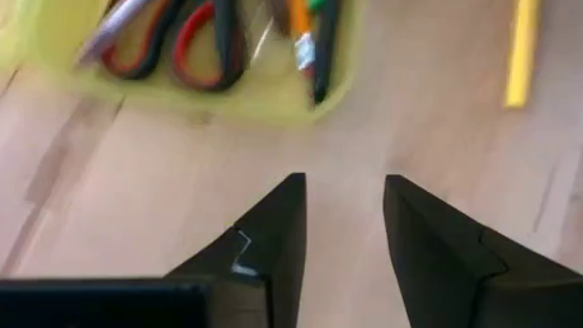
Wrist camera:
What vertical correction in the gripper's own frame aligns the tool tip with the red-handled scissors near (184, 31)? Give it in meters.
up: 0.028
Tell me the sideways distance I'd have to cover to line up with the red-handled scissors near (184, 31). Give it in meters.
left: 0.070
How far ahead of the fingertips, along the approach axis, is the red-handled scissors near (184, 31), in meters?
0.104
